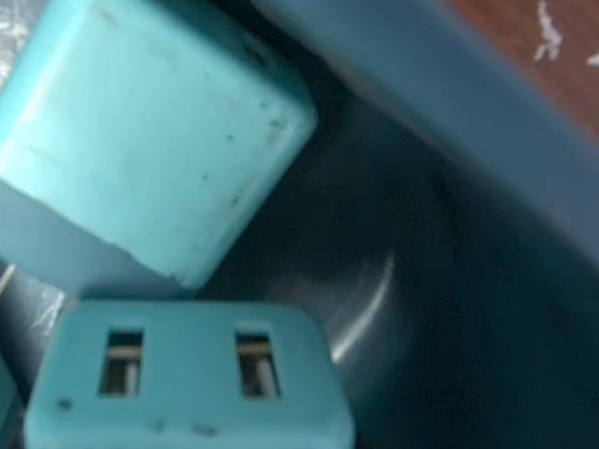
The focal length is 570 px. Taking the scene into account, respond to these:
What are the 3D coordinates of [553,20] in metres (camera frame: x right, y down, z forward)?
(0.042, -0.034, 0.108)

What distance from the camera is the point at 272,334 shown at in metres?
0.088

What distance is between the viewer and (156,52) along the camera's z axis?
0.248ft

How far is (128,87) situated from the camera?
77 mm

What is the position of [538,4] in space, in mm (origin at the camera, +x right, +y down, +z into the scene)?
(40, -36, 107)

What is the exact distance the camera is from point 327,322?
13.2 centimetres

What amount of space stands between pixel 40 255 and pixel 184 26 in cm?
4.1

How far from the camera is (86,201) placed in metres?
0.083

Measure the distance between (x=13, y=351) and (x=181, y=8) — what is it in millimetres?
87

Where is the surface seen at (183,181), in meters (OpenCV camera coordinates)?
(-0.018, -0.006, 0.085)

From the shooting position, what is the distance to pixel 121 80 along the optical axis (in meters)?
0.076

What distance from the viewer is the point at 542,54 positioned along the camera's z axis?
0.365 feet

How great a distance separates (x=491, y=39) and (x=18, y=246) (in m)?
0.088

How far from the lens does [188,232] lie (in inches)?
3.50

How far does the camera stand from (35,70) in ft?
0.240
